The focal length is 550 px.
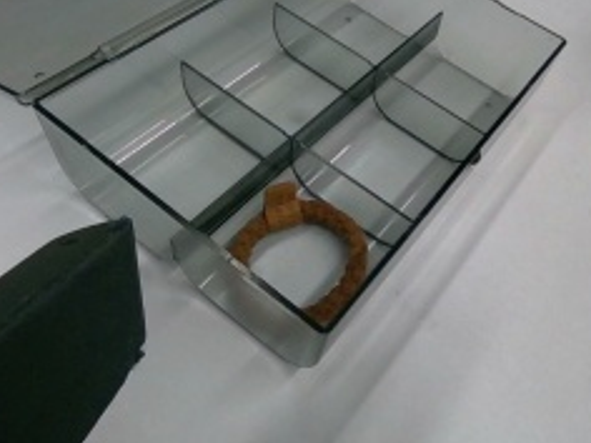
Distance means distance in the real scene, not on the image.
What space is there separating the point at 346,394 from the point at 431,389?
3.1 cm

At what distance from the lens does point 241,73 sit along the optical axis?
261 millimetres

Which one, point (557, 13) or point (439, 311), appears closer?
point (439, 311)

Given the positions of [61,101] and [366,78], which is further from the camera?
[366,78]

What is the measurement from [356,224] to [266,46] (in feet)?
0.364

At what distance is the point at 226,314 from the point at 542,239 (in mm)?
137

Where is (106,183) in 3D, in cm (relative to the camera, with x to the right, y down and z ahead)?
(-6.1, -1.3, 18.6)

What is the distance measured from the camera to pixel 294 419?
0.181m

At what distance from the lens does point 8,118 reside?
23.6 centimetres

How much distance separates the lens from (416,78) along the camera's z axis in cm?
27.2

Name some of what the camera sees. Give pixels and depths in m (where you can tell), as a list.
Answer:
- box (106, 178): 0.183 m
- bracelet (309, 246)

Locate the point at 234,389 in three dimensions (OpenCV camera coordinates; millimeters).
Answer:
(-20, 55, 185)

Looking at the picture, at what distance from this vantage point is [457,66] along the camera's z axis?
27.9cm

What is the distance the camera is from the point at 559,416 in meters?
0.187

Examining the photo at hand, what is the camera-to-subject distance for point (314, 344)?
157 millimetres

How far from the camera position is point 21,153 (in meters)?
0.227

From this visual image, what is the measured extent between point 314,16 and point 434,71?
0.233 ft

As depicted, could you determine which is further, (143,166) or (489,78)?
(489,78)
